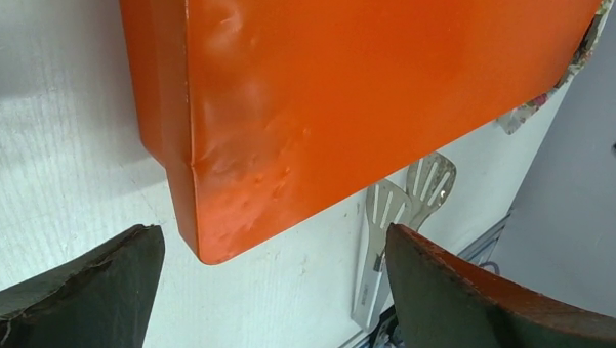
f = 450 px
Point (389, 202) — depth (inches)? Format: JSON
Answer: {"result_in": 15.5}
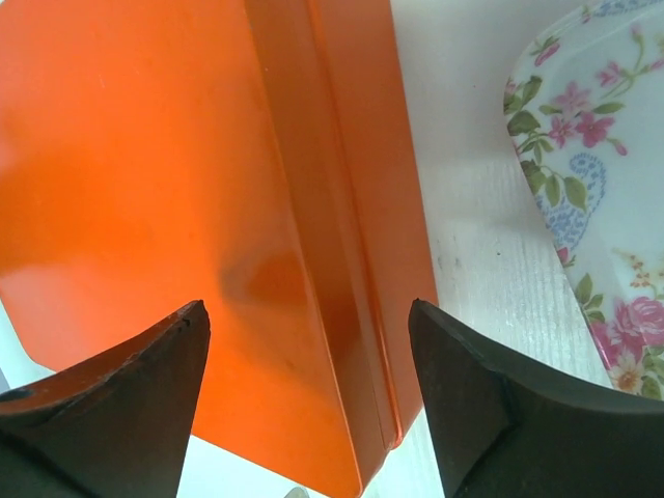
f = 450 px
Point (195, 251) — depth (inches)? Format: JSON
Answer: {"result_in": 6.3}
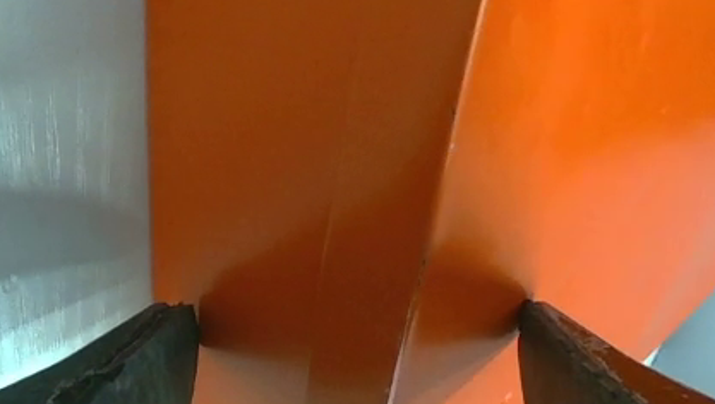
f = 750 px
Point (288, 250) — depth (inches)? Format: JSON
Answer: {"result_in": 4.7}
